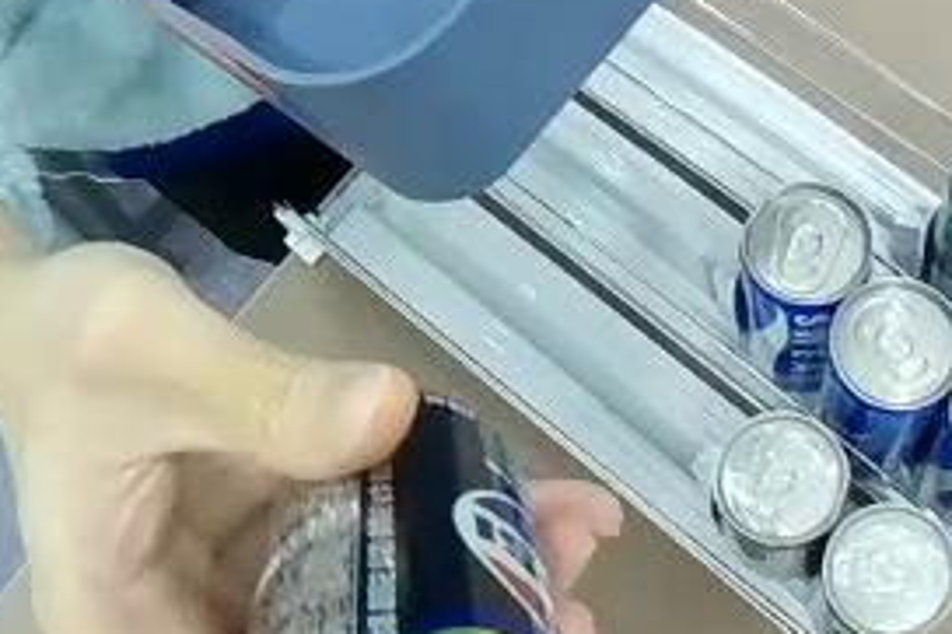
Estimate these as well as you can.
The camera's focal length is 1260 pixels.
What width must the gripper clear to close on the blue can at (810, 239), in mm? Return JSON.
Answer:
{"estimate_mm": 42}
